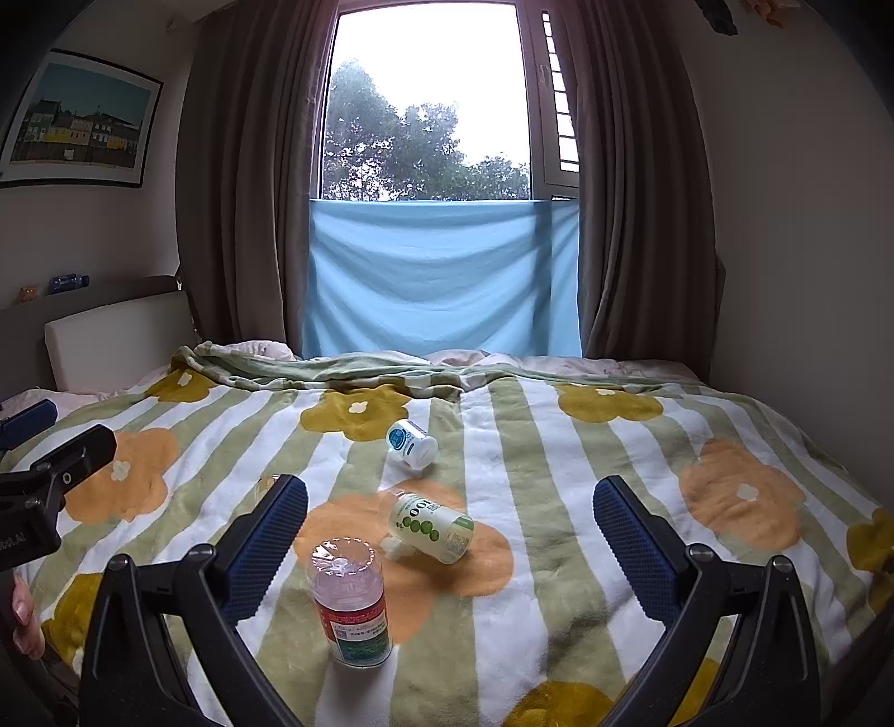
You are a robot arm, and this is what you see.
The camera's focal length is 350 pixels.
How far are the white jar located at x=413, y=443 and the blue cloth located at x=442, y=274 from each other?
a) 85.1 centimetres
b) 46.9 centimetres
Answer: a) 85.1 centimetres
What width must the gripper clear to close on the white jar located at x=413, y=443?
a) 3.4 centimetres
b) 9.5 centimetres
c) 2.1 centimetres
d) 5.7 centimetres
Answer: d) 5.7 centimetres
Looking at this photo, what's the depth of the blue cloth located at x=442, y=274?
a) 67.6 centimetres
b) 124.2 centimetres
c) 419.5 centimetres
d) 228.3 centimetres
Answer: b) 124.2 centimetres
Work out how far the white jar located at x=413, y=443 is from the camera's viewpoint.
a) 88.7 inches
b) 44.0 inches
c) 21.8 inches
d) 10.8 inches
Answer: c) 21.8 inches
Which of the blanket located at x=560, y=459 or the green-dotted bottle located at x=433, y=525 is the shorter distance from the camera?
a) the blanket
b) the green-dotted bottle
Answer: b) the green-dotted bottle
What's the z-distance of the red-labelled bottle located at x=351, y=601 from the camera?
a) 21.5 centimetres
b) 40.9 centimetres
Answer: a) 21.5 centimetres
